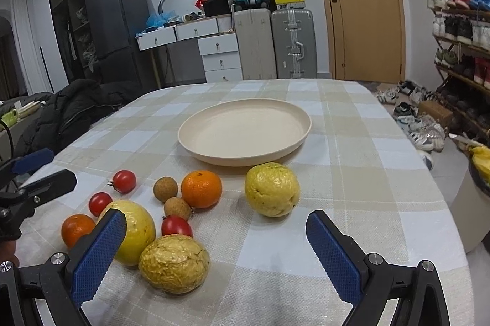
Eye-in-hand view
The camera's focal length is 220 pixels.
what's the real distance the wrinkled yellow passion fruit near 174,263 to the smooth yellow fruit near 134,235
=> 4.4cm
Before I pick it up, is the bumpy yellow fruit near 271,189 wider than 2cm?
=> Yep
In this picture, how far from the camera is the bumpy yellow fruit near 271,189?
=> 16.5cm
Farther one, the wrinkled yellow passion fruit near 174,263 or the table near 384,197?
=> The table
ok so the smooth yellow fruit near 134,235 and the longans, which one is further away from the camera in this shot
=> The longans
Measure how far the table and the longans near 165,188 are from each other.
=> 22.6cm
